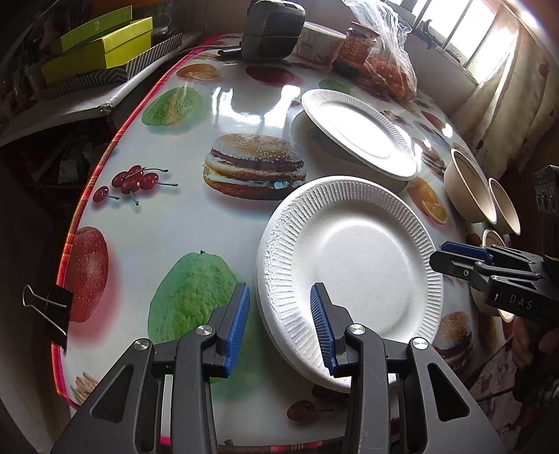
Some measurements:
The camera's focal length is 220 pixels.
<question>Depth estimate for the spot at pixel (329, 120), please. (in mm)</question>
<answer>About 230 millimetres</answer>
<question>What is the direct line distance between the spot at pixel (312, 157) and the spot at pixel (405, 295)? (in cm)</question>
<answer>About 16 centimetres</answer>
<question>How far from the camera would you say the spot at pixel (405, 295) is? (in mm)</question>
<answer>About 156 millimetres</answer>
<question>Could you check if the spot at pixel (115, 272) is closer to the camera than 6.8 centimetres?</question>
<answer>No</answer>
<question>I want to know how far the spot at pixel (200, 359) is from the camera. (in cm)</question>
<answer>About 6 centimetres</answer>
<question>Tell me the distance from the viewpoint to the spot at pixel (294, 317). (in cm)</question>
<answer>About 12 centimetres</answer>
